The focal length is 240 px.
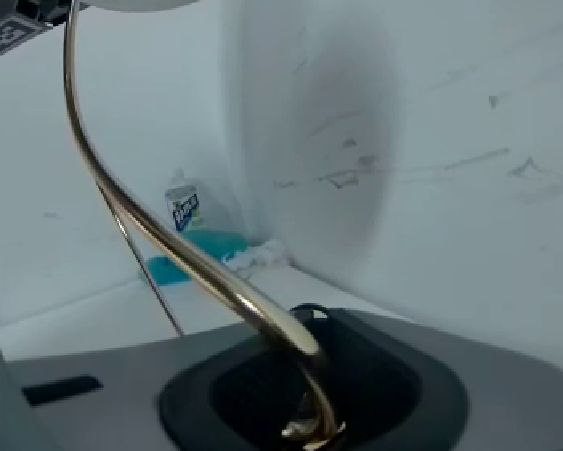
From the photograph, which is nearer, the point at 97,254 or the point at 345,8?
the point at 345,8

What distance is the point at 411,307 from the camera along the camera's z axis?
0.193m

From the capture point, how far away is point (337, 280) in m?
0.282

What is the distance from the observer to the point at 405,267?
0.190 metres

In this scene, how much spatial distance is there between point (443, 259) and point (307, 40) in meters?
0.235

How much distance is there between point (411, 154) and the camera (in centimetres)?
15.1

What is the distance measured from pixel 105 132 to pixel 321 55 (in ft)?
1.561

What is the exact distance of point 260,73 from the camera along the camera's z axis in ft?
0.953

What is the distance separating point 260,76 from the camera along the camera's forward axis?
29.3cm

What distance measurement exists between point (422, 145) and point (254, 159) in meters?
0.295

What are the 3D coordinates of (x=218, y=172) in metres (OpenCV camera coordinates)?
(-0.139, -0.114, 0.521)

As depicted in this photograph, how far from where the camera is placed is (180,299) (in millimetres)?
358

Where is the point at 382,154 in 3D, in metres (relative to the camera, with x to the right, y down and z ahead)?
(0.079, -0.055, 0.173)

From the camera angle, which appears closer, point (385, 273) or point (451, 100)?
point (451, 100)

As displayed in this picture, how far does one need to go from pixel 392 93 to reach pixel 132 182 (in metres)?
0.512

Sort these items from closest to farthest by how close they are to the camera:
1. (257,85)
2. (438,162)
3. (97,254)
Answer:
(438,162) < (257,85) < (97,254)

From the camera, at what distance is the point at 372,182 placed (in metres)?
0.192

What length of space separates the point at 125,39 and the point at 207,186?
15.64 inches

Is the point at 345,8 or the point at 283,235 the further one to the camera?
the point at 283,235

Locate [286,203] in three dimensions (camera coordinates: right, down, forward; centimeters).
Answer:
(0.6, -3.1, 33.9)

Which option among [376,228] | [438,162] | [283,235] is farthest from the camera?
[283,235]

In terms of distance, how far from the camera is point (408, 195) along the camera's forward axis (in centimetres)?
16.5

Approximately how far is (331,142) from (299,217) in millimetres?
125
